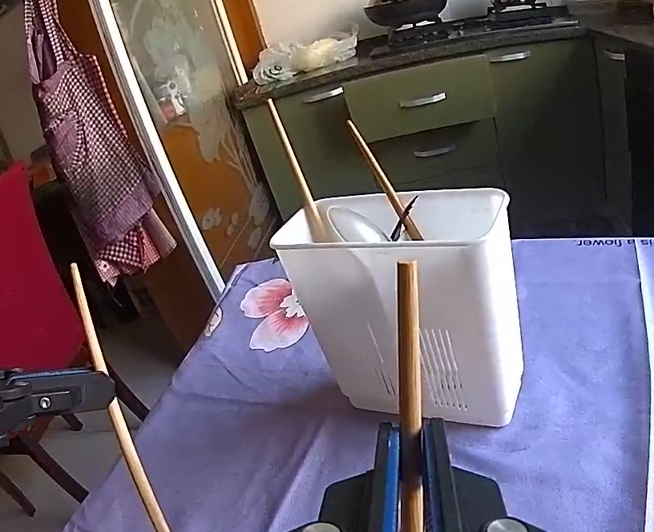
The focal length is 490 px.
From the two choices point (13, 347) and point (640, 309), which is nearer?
point (640, 309)

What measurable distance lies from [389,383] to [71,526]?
0.321 metres

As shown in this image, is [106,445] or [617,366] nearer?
[617,366]

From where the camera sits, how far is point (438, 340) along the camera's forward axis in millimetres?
290

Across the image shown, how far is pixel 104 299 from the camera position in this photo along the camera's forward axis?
7.752 feet

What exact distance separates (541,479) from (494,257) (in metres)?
0.148

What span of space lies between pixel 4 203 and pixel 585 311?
4.133 ft

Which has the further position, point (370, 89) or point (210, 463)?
point (370, 89)

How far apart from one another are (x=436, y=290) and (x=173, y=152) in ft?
4.050

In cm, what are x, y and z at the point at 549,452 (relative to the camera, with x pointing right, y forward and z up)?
(14.5, 28.5, -12.2)

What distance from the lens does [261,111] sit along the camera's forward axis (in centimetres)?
172.0

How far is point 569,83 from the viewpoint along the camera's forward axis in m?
1.474

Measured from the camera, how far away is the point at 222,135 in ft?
5.395

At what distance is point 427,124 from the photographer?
1555 mm

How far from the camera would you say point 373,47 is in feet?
5.950

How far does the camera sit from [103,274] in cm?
144.3

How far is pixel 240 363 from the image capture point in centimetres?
48.7

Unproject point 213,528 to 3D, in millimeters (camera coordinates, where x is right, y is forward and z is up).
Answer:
(-90, 323, -189)

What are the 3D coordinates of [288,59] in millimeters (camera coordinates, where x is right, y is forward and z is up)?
(-169, 1823, 808)

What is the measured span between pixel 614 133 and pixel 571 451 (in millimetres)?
1513

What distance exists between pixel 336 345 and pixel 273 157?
1.554m

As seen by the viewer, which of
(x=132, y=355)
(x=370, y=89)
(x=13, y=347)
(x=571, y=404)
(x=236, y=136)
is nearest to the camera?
(x=571, y=404)

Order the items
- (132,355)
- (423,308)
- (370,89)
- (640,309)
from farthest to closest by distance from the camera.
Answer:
(132,355) > (370,89) > (640,309) > (423,308)
